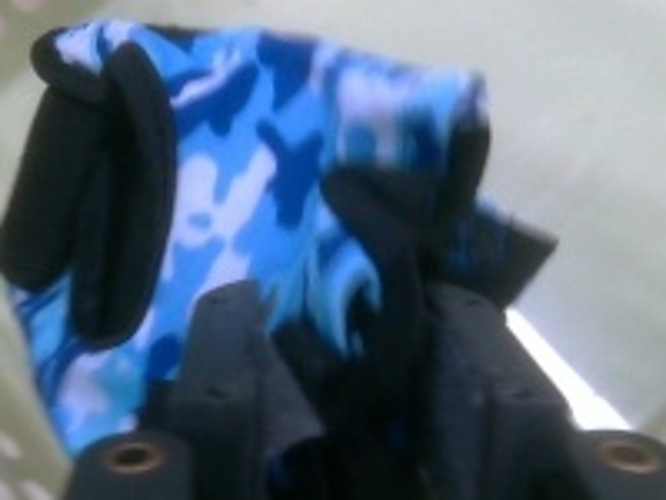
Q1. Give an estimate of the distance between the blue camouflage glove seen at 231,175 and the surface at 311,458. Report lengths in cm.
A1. 4.4 cm.

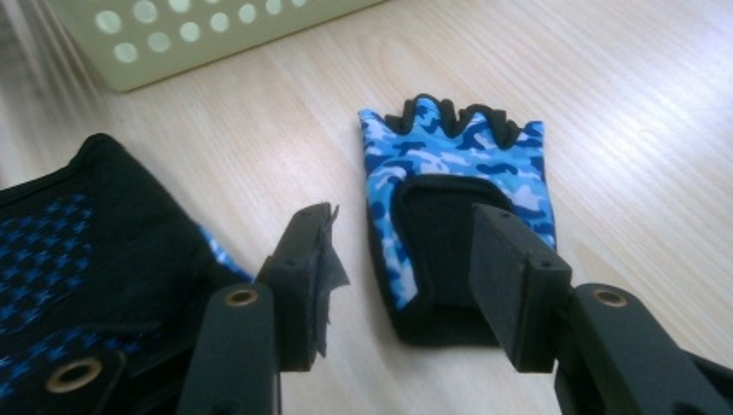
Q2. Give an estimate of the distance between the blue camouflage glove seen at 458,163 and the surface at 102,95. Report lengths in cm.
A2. 17.6 cm.

